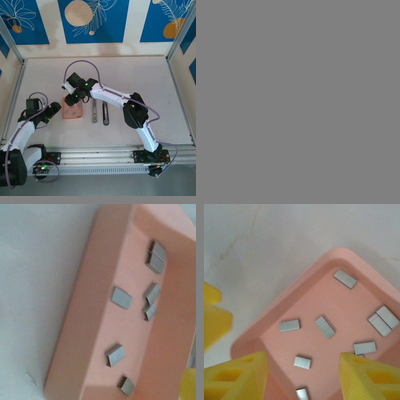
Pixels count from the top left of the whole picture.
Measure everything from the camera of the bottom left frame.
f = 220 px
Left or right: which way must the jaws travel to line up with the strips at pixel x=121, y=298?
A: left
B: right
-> B
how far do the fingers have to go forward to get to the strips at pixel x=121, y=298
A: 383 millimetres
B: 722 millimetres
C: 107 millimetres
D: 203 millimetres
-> C
